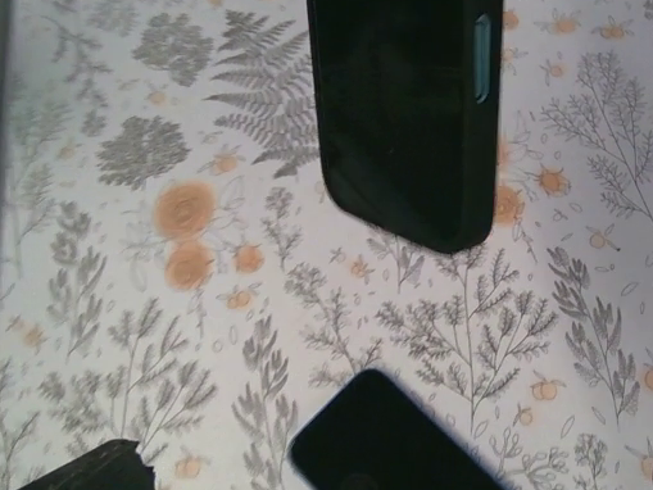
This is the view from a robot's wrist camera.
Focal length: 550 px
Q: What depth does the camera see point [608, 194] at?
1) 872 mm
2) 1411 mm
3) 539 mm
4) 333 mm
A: 4) 333 mm
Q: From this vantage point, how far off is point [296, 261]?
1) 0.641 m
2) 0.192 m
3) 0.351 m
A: 3) 0.351 m
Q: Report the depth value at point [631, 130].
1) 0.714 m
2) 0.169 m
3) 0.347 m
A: 3) 0.347 m
